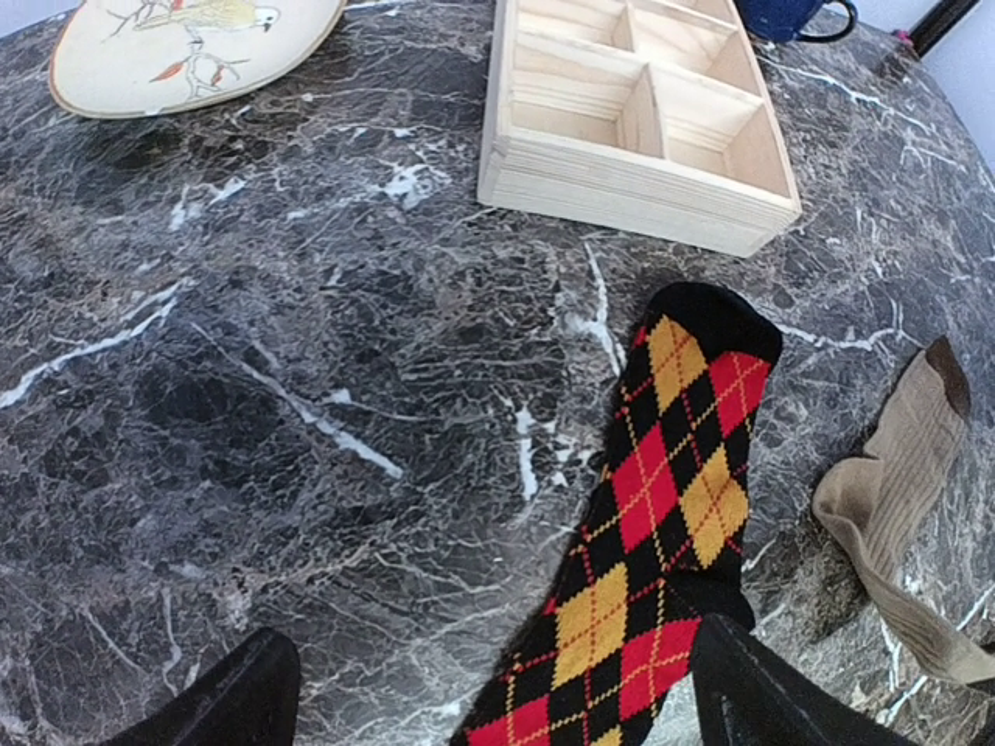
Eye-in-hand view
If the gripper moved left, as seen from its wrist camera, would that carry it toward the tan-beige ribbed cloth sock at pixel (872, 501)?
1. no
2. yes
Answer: 1. no
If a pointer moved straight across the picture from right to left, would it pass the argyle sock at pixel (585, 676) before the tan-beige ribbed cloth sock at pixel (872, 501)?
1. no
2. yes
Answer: 1. no
